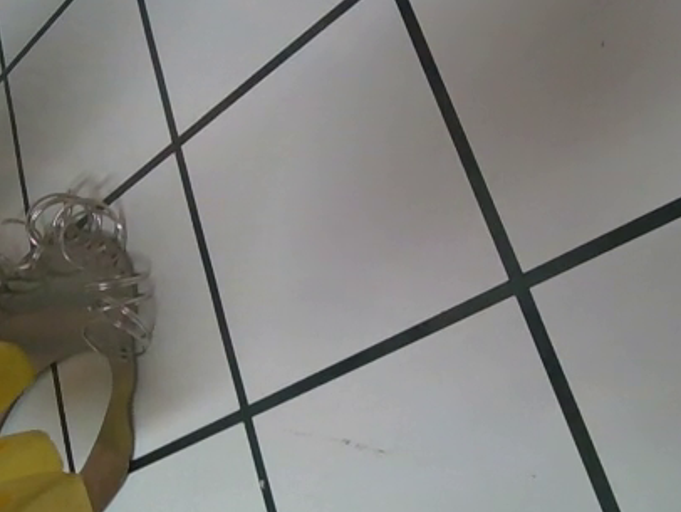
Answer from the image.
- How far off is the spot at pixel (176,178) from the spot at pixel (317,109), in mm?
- 67 mm.
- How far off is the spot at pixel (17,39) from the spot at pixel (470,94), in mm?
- 249 mm.
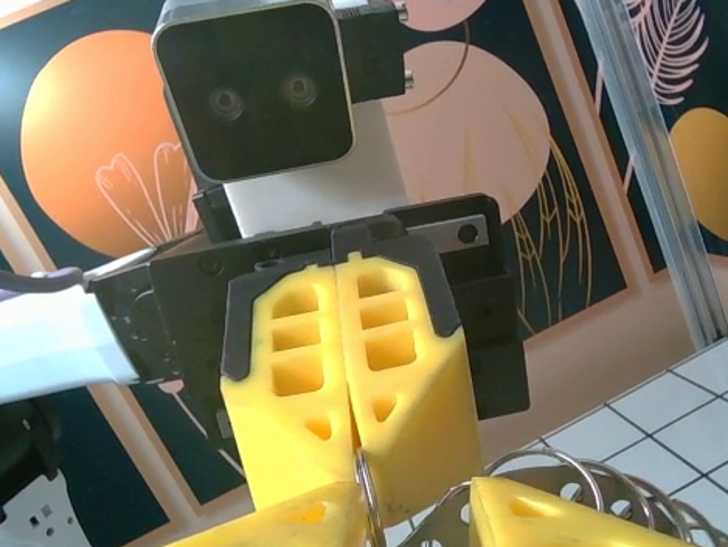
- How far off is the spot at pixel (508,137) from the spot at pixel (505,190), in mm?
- 69 mm.
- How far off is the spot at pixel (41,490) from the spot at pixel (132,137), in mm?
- 424 mm.
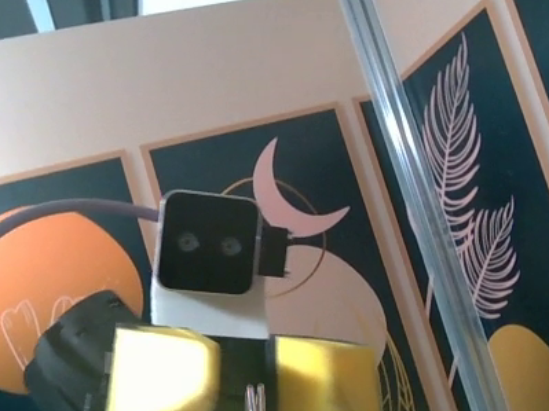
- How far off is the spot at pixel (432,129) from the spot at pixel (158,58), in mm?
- 429 mm.
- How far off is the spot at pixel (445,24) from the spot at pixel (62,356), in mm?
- 689 mm.
